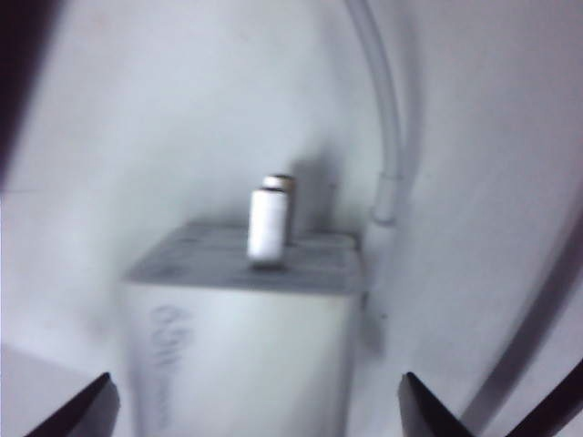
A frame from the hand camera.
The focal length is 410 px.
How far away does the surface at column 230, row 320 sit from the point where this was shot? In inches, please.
Approximately 3.0 inches.
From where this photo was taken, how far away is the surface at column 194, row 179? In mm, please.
Estimated at 102 millimeters.
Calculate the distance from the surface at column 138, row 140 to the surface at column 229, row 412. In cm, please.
~6.5 centimeters
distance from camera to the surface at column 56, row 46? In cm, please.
Looks like 9.5 centimeters.
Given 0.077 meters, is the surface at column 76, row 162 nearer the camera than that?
nope
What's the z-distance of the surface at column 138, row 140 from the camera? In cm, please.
About 10.0 centimeters.
